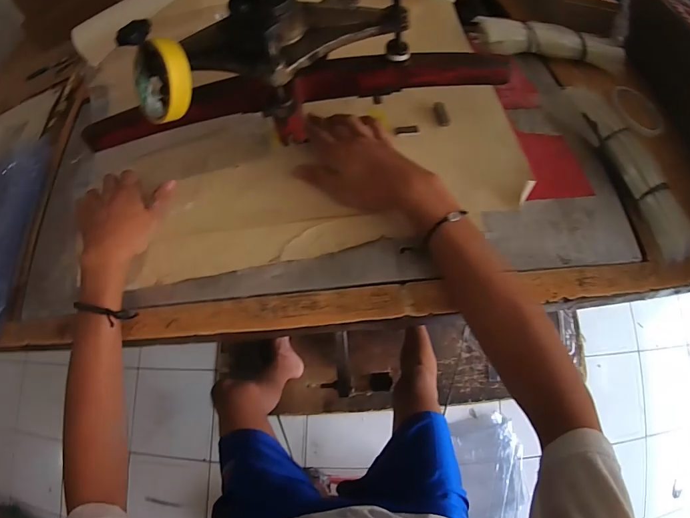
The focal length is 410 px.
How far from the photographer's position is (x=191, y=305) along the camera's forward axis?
0.383 metres

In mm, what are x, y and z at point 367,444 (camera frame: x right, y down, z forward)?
(83, 531, 1112)

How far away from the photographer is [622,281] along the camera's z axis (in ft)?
1.217

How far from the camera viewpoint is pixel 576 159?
16.97 inches

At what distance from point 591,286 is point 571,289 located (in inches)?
1.08

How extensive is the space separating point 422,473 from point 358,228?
0.379 metres

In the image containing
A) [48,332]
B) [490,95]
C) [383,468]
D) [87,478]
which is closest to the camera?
[87,478]

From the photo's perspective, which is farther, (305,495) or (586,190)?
(305,495)

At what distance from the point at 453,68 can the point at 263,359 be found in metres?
0.993

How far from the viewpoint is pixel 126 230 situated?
369mm

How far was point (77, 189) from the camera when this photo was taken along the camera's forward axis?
467mm

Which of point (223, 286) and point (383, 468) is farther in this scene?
point (383, 468)

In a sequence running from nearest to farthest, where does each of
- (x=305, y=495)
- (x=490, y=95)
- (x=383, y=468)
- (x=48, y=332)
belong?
(x=48, y=332), (x=490, y=95), (x=305, y=495), (x=383, y=468)

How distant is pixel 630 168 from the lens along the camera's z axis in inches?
15.72

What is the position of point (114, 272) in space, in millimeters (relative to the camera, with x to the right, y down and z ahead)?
(-217, 9, 345)

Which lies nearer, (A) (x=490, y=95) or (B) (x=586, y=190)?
(B) (x=586, y=190)

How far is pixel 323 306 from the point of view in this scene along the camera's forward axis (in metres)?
0.376

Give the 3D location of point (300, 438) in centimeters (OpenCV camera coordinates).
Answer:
(-11.5, 51.7, 110.2)

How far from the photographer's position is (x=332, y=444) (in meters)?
1.108

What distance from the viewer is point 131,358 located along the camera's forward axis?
122.3cm

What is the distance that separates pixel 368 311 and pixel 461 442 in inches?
35.14

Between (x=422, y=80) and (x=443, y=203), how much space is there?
0.484 feet

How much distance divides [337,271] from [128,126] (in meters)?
0.272
